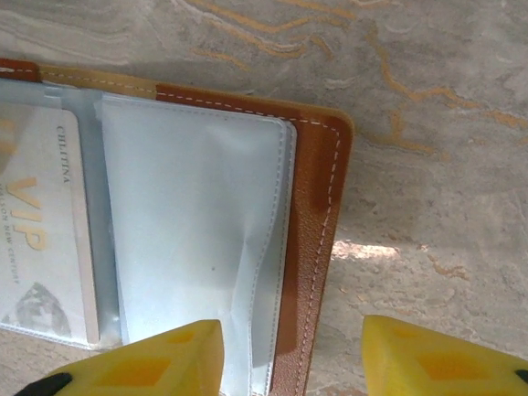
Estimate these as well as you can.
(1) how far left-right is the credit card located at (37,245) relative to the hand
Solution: 0.088 m left
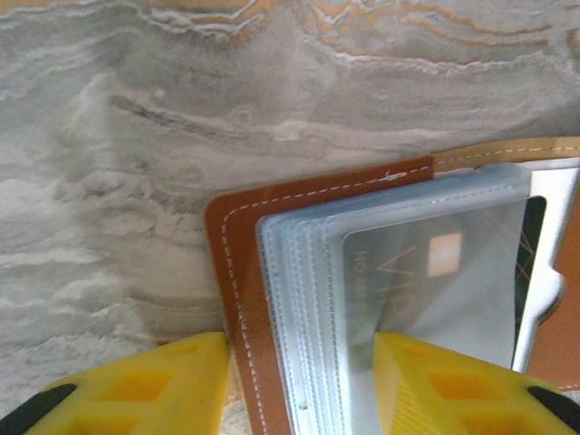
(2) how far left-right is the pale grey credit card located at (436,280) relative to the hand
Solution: 0.035 m right
